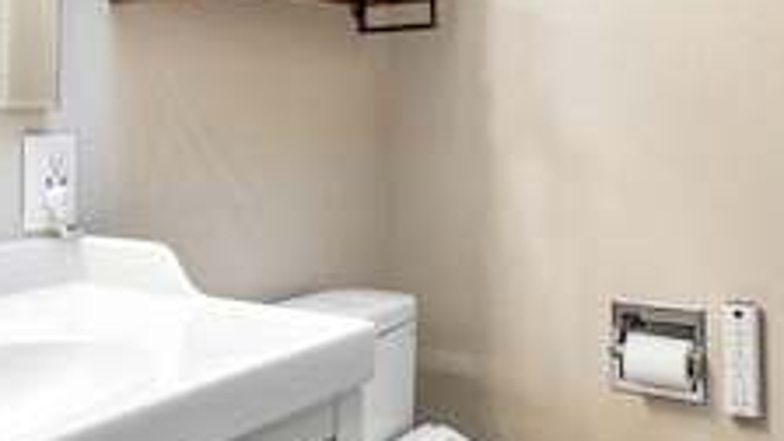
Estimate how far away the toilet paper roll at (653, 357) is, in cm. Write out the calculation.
Opposite edges: (620, 360), (695, 360)
Real size parallel to the image plane ≈ 12.6 cm
Size in pixels = 695 - 620 = 75 px
Focal length ≈ 900 px
Distance from the camera = focal length * real size / size in pixels = 900 * 12.6 / 75 = 151.2 cm
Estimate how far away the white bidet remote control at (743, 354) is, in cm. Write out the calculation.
Opposite edges: (742, 301), (743, 422)
Real size parallel to the image plane ≈ 19.7 cm
Size in pixels = sqrt((743 - 742)^2 + (422 - 301)^2) = 121 px
Distance from the camera = focal length * real size / size in pixels = 900 * 19.7 / 121 = 146.5 cm
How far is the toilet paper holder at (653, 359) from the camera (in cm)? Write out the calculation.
Opposite edges: (659, 304), (659, 400)
Real size parallel to the image plane ≈ 16.2 cm
Size in pixels = 400 - 304 = 96 px
Distance from the camera = focal length * real size / size in pixels = 900 * 16.2 / 96 = 151.9 cm
